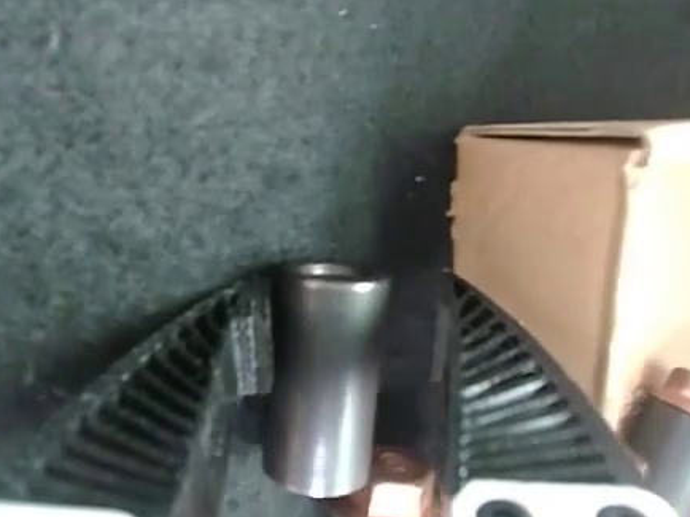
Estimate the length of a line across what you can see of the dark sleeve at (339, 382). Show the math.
True span ≈ 1.8 cm
Edge pixels: (275, 376), (377, 387)
Span in the image = √((377 - 275)² + (387 - 376)²) = 103 px
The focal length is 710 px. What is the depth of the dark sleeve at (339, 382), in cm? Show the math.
Distance from the camera = focal length × true span / span in the image = 710 × 1.8 / 103 = 12.4 cm
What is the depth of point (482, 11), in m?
0.146
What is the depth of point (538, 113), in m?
0.158
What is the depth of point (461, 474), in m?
0.087
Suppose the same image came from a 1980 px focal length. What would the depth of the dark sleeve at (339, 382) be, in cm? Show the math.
Distance from the camera = focal length × true span / span in the image = 1980 × 1.8 / 103 = 34.6 cm
